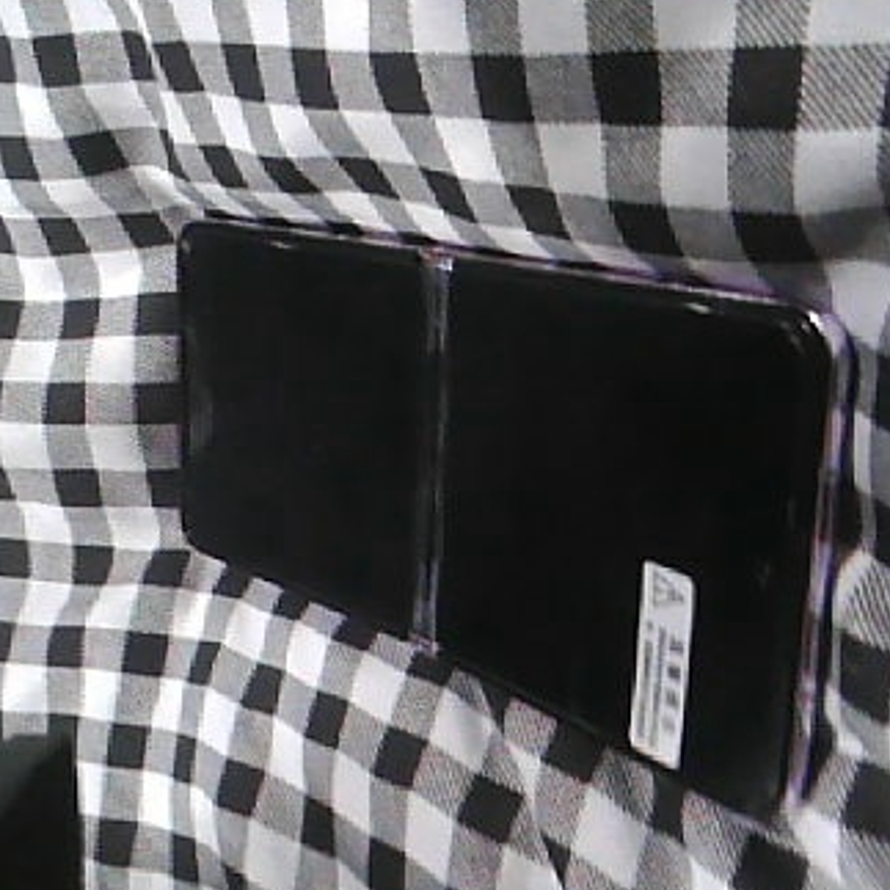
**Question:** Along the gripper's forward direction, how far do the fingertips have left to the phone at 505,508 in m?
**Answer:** 0.112m

